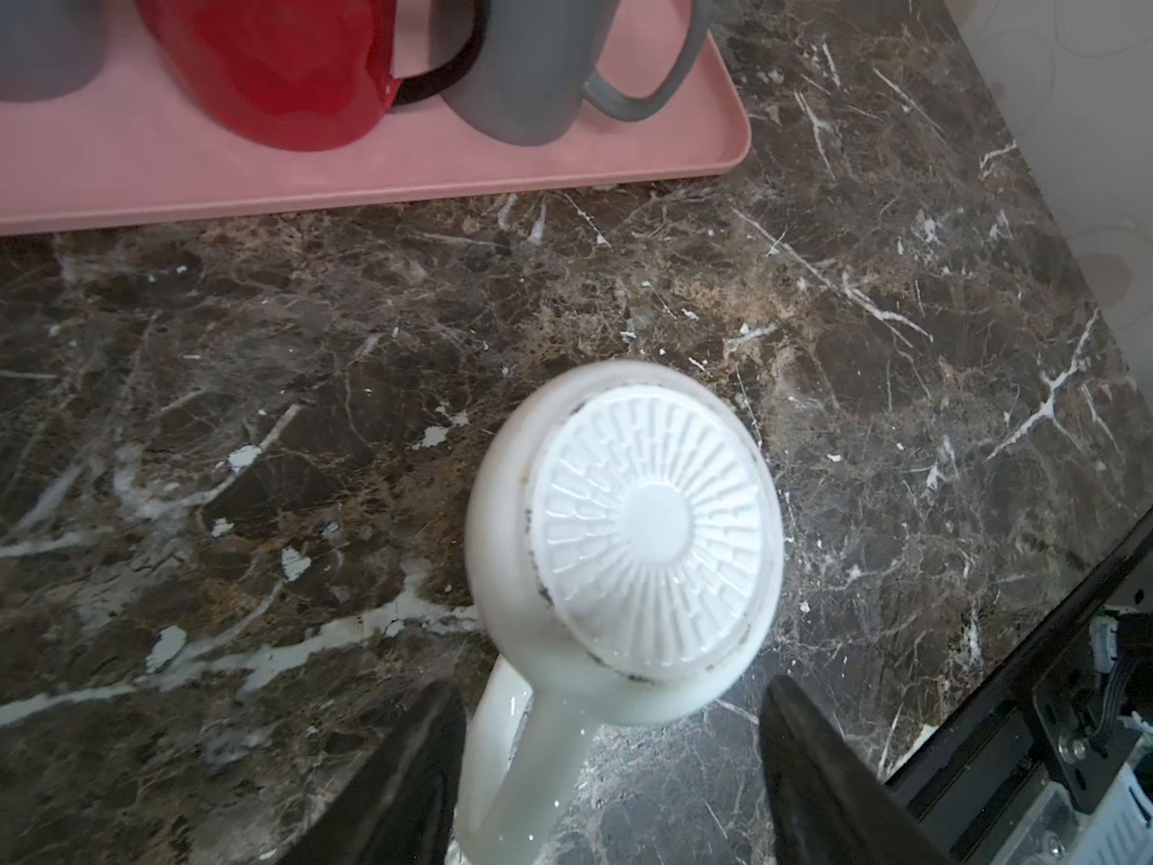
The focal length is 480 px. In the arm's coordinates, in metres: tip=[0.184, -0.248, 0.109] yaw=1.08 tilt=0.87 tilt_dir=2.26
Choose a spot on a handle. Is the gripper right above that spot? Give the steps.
Handle: pixel (630, 109)
Going straight down, the gripper lands at: (576, 691)
Gap right in the picture ≈ 0.039 m
Gap up in the picture ≈ 0.227 m
Picture right, in the arm's axes = (cos(yaw), sin(yaw)) = (cos(1.08), sin(1.08)) = (0.471, 0.882)
Picture up, in the arm's axes = (-sin(yaw), cos(yaw)) = (-0.882, 0.471)
Move = gap right × picture right + gap up × picture up = 0.039 × (0.471, 0.882) + 0.227 × (-0.882, 0.471) = (-0.182, 0.141) m
New position = tip + move = (0.184, -0.248) + (-0.182, 0.141) = (0.002, -0.107) m
Distance to move = √((-0.182)² + 0.141²) = 0.230 m
Lined up (within 0.02 m)? 0.230 ≥ 0.02, so no
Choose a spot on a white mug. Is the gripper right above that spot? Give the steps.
White mug: pixel (625, 517)
Going straight down, the gripper lands at: (576, 691)
Gap right in the picture ≈ 0.011 m
Gap up in the picture ≈ 0.038 m
Picture right, in the arm's axes = (cos(yaw), sin(yaw)) = (cos(1.08), sin(1.08)) = (0.471, 0.882)
Picture up, in the arm's axes = (-sin(yaw), cos(yaw)) = (-0.882, 0.471)
Move = gap right × picture right + gap up × picture up = 0.011 × (0.471, 0.882) + 0.038 × (-0.882, 0.471) = (-0.028, 0.028) m
New position = tip + move = (0.184, -0.248) + (-0.028, 0.028) = (0.156, -0.220) m
Distance to move = √((-0.028)² + 0.028²) = 0.040 m
Lined up (within 0.02 m)? 0.040 ≥ 0.02, so no
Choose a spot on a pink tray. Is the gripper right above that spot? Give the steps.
Pink tray: pixel (117, 154)
Going straight down, the gripper lands at: (576, 691)
Gap right in the picture ≈ -0.149 m
Gap up in the picture ≈ 0.164 m
Picture right, in the arm's axes = (cos(yaw), sin(yaw)) = (cos(1.08), sin(1.08)) = (0.471, 0.882)
Picture up, in the arm's axes = (-sin(yaw), cos(yaw)) = (-0.882, 0.471)
Move = gap right × picture right + gap up × picture up = -0.149 × (0.471, 0.882) + 0.164 × (-0.882, 0.471) = (-0.215, -0.054) m
New position = tip + move = (0.184, -0.248) + (-0.215, -0.054) = (-0.031, -0.302) m
Distance to move = √((-0.215)² + (-0.054)²) = 0.222 m
Lined up (within 0.02 m)? 0.222 ≥ 0.02, so no
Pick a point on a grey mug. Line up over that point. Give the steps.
Grey mug: pixel (520, 94)
Going straight down, the gripper lands at: (576, 691)
Gap right in the picture ≈ -0.012 m
Gap up in the picture ≈ 0.222 m
Picture right, in the arm's axes = (cos(yaw), sin(yaw)) = (cos(1.08), sin(1.08)) = (0.471, 0.882)
Picture up, in the arm's axes = (-sin(yaw), cos(yaw)) = (-0.882, 0.471)
Move = gap right × picture right + gap up × picture up = -0.012 × (0.471, 0.882) + 0.222 × (-0.882, 0.471) = (-0.201, 0.094) m
New position = tip + move = (0.184, -0.248) + (-0.201, 0.094) = (-0.017, -0.154) m
Distance to move = √((-0.201)² + 0.094²) = 0.222 m
Lined up to begin with (within 0.02 m)? 0.222 ≥ 0.02, so no
